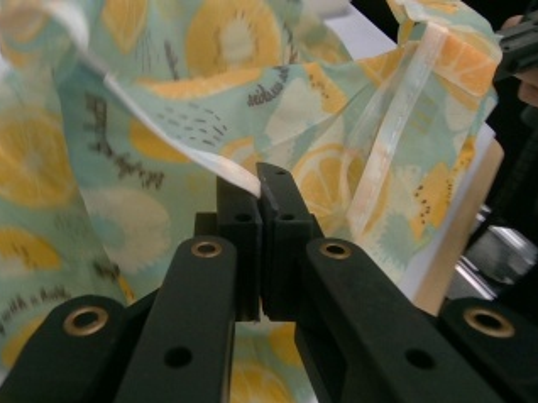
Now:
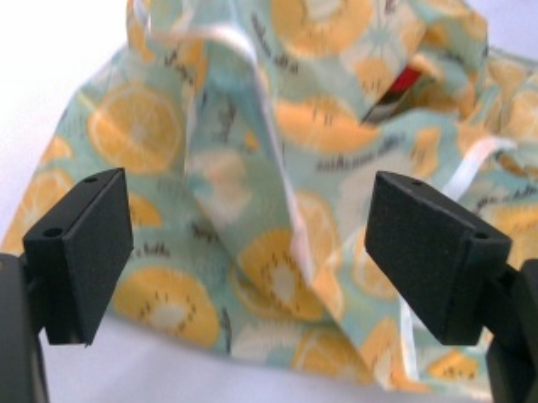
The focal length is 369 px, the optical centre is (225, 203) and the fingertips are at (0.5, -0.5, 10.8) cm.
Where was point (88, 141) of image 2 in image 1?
out of view
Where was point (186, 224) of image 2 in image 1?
[88, 262]
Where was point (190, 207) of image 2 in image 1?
[91, 243]
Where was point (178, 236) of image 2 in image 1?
[79, 276]
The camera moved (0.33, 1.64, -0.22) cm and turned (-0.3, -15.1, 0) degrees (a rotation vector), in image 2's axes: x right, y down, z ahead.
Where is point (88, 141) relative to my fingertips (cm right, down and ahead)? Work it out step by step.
Same point in image 1: out of view, so can't triangulate
Depth by eye ≈ 18.9 cm
Right of the camera = (x - centre x) * depth / focal length = (88 - 225) * 18.9 / 369 = -7.0 cm
Down from the camera = (y - centre y) * depth / focal length = (141 - 203) * 18.9 / 369 = -3.2 cm
Offset = (right, down, depth) - fingertips = (-7.0, -3.2, 18.9) - (0.5, -0.5, 10.8) = (-7.5, -2.7, 8.1) cm
Would the fingertips close on that exact spot? no
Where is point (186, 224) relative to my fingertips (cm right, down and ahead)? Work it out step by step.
Same point in image 1: (88, 262)
Lens distortion: small
Without the rotation = (88, 262) rotated by (0.3, 15.1, 0) degrees = (191, 257)
Disparity in y = 257 - 224 = 33 px
Pixels from centre = 257 - 203 = 54 px
Depth = (focal length * move down - pixels from centre * move ahead) / disparity = (369 * 1.64 - 54 * (-0.22)) / 33 = (605.16 - (-11.88)) / 33 = 617.04 / 33 = 18.7 cm
Right of the camera = (x - centre x) * depth / focal length = (186 - 225) * 18.7 / 369 = -2.0 cm
Down from the camera = (y - centre y) * depth / focal length = (224 - 203) * 18.7 / 369 = 1.1 cm
Offset = (right, down, depth) - fingertips = (-2.0, 1.1, 18.7) - (0.5, -0.5, 10.8) = (-2.5, 1.6, 7.9) cm
Would the fingertips close on that exact spot? no
